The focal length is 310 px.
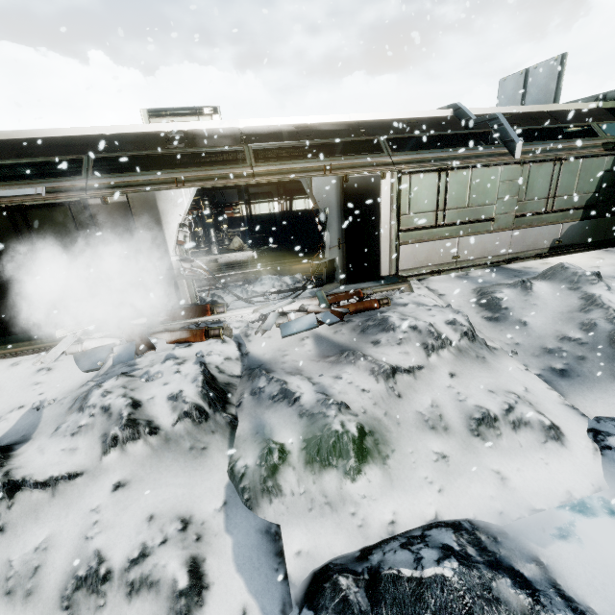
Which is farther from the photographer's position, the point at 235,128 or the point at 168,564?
the point at 235,128

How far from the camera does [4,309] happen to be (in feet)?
21.9

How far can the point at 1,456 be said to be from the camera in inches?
143

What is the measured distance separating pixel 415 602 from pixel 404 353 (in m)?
3.22

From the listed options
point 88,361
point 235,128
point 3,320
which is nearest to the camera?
point 88,361

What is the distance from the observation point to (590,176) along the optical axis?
8961mm

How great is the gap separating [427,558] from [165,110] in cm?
1362

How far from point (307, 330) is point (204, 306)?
256 cm

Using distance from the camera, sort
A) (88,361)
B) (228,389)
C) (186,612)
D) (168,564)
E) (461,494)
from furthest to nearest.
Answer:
(88,361)
(228,389)
(461,494)
(168,564)
(186,612)

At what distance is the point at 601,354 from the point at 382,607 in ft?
18.4

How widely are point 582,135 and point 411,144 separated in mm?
7102

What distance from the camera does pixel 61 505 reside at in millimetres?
3400

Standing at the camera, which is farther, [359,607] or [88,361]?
[88,361]

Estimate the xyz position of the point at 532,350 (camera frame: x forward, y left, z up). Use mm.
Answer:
(5926, -4342, -824)

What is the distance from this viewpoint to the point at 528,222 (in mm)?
9016

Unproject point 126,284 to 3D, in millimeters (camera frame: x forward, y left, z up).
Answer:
(7277, 4287, 534)

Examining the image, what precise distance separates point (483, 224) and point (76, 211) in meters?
10.0

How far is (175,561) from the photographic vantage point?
303 cm

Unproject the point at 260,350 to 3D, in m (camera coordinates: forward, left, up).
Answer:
(6.15, 0.93, -0.86)

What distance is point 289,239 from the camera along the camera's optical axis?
51.0 ft

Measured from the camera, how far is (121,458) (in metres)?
3.81

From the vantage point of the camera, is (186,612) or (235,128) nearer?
(186,612)

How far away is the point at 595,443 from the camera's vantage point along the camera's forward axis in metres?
4.25
